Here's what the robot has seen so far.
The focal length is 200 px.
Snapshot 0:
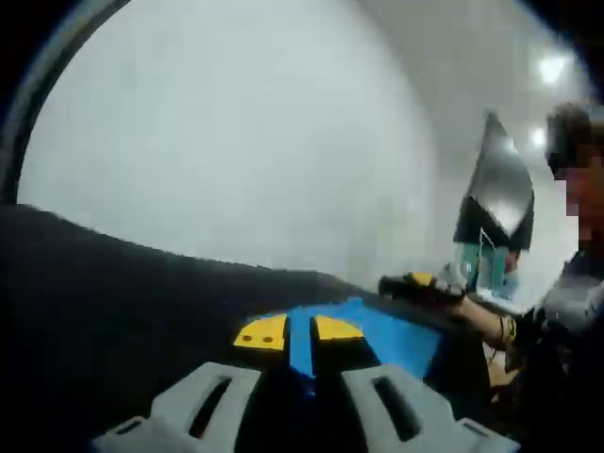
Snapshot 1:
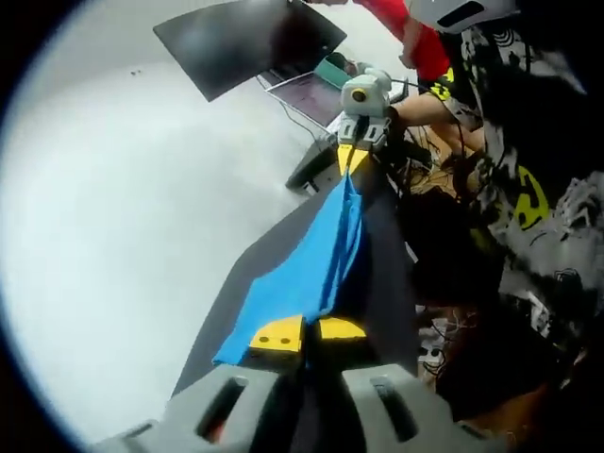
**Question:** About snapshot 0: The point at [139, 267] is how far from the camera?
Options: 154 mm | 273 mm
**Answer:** 273 mm

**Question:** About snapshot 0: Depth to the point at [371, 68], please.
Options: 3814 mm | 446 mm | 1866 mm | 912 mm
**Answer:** 912 mm

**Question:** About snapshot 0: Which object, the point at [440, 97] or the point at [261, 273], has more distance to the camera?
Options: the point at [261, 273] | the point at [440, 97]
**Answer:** the point at [440, 97]

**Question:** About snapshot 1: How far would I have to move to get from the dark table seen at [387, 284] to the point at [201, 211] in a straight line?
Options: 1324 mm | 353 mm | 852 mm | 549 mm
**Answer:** 852 mm

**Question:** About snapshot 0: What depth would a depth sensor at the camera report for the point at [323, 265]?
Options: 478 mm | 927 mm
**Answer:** 927 mm

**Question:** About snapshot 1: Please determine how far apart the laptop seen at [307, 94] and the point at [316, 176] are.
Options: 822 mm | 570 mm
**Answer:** 822 mm

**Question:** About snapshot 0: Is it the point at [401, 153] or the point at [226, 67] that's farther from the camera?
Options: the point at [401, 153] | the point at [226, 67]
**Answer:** the point at [401, 153]

